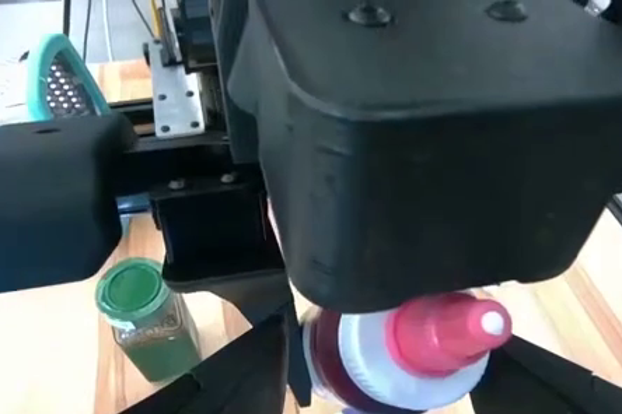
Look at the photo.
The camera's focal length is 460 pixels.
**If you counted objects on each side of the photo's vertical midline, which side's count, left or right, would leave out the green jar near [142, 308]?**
right

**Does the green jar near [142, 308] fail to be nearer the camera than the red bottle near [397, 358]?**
yes

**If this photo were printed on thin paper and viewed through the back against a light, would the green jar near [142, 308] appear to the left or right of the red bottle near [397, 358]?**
right

